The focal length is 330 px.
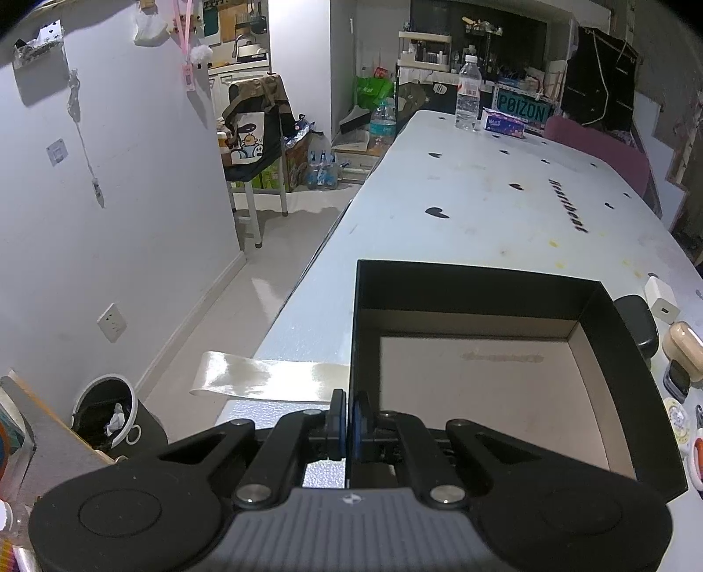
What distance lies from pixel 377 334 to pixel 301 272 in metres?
1.26

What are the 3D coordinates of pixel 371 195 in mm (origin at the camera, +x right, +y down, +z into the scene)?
(28, -171, 423)

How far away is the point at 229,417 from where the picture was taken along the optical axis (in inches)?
7.94

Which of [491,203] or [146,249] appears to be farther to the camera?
[146,249]

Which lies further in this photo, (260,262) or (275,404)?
(260,262)

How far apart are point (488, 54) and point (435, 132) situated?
137.8 centimetres

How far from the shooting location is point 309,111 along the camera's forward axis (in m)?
1.83

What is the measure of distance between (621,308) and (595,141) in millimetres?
1703

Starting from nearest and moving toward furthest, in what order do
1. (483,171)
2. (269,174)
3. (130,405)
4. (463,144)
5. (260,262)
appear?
1. (483,171)
2. (463,144)
3. (130,405)
4. (260,262)
5. (269,174)

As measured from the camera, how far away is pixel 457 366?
0.760 ft

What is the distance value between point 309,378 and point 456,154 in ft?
1.88

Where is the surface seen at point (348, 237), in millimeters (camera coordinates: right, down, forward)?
(-2, -91, 350)

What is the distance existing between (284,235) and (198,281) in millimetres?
614

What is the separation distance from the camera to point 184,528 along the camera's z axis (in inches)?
1.79

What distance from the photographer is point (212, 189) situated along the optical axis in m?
1.13

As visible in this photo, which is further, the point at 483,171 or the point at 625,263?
the point at 483,171

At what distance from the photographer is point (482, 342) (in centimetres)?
24.7

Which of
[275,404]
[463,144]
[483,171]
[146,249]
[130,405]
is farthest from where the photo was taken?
[146,249]

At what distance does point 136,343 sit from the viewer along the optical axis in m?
0.92

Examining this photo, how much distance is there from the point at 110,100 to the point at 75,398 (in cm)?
83.8

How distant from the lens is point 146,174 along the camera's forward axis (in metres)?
0.79

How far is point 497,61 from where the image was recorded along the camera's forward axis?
1.34 m

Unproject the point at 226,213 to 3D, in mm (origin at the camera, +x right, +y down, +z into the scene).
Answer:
(-522, -452, 1265)
